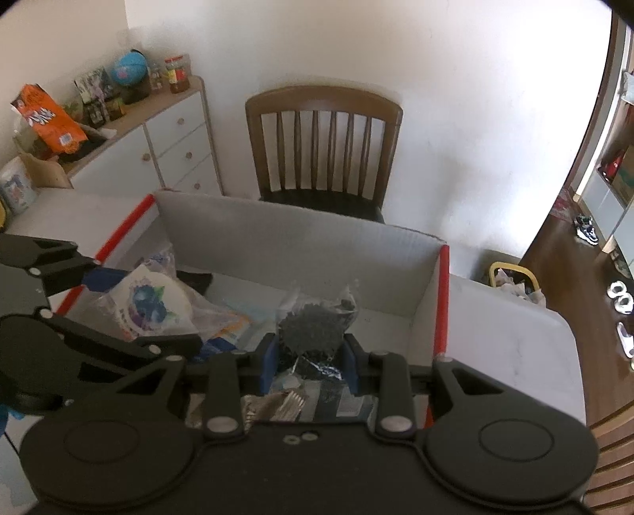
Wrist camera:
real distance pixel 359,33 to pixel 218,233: 0.724m
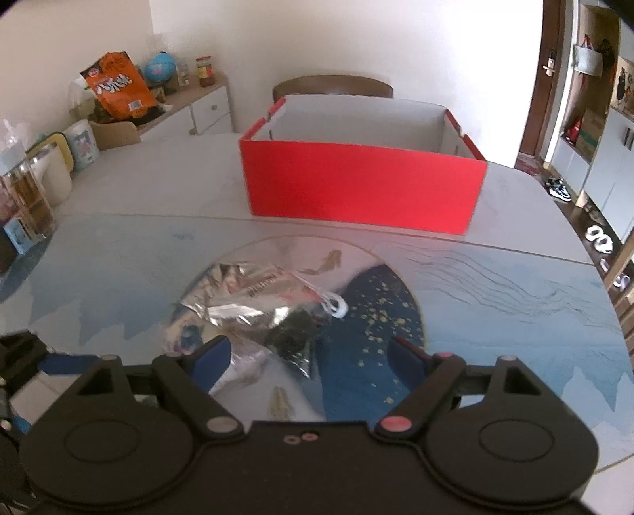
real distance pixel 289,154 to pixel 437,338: 0.241m
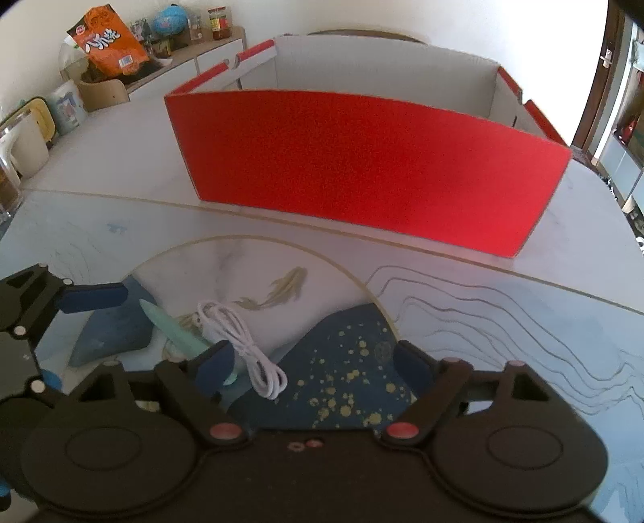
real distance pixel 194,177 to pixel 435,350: 0.230m
